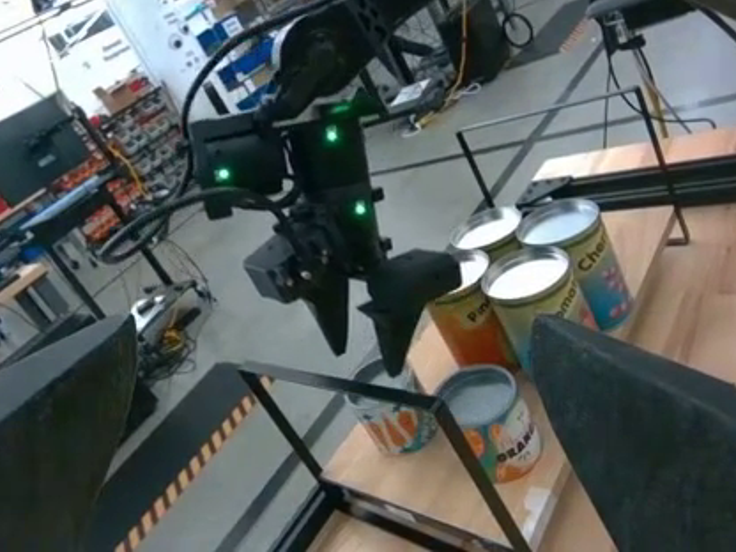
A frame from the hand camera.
Q1. how much further forward from fingertips to the can at (565, 225)
A1. About 35 cm along the axis.

Q2. Sideways distance, fingertips to the can at (565, 225)?
A2. 22 cm right, roughly.

